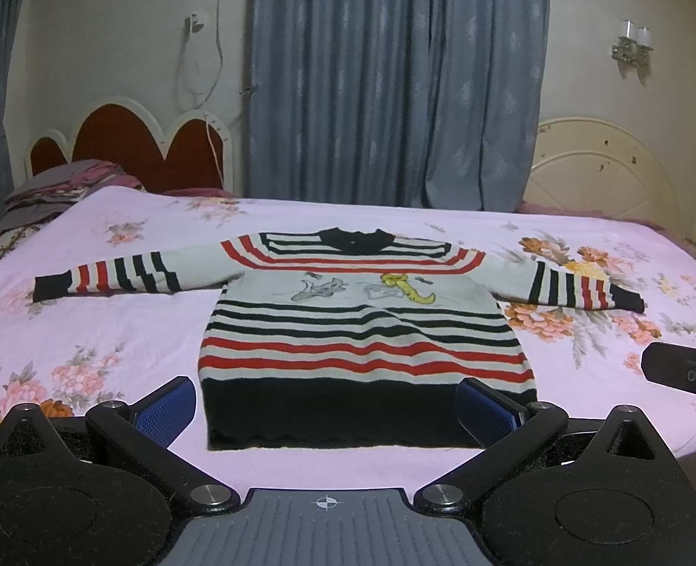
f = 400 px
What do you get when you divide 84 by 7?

Dividing 84 by 7 gives 12.

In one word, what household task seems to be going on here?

Folding

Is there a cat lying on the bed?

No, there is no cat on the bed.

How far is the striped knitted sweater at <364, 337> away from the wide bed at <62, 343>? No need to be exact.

0.4 metres

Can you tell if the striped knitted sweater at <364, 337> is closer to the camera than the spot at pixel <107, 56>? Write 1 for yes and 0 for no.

1

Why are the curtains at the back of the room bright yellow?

They're actually grayish blue.

